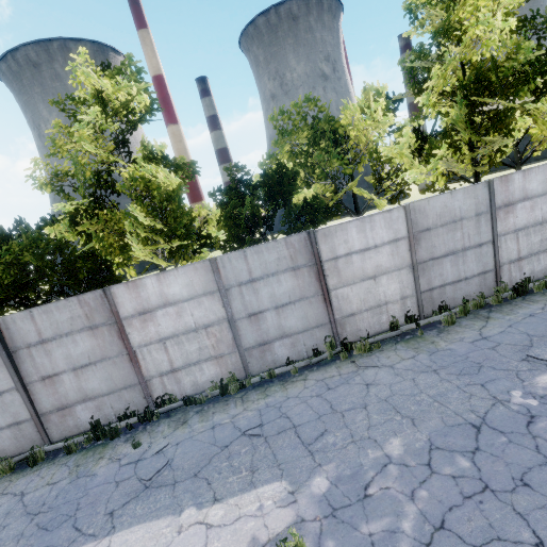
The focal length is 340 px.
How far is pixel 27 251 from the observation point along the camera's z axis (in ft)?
35.8

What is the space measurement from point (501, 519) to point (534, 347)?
4724 mm

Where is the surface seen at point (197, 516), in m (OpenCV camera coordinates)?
(-1.28, 4.10, 5.47)

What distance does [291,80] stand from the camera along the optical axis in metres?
76.3

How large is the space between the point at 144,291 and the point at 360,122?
39.0 feet

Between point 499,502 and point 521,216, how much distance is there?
968 cm

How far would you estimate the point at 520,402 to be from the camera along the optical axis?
600 cm

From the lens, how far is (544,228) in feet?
36.6

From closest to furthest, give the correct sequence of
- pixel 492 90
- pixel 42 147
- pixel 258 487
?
pixel 258 487 < pixel 492 90 < pixel 42 147

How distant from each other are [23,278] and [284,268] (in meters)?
8.97

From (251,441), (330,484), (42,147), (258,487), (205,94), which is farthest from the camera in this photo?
(205,94)

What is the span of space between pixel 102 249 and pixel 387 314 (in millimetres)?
9750

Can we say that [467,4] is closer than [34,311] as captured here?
No

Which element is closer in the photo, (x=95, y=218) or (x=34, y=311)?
(x=34, y=311)

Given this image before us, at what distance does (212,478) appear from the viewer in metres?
6.28

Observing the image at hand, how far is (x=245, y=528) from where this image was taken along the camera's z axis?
197 inches

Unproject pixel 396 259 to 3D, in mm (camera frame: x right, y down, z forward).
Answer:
(3731, -396, 10259)

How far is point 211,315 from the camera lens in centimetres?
974

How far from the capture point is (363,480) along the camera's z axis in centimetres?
526

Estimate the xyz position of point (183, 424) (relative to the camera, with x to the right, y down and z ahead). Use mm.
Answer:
(-2293, 3878, 8513)

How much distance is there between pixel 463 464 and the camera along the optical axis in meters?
5.04

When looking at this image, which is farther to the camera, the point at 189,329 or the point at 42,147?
the point at 42,147

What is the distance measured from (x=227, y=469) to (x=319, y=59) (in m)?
85.4
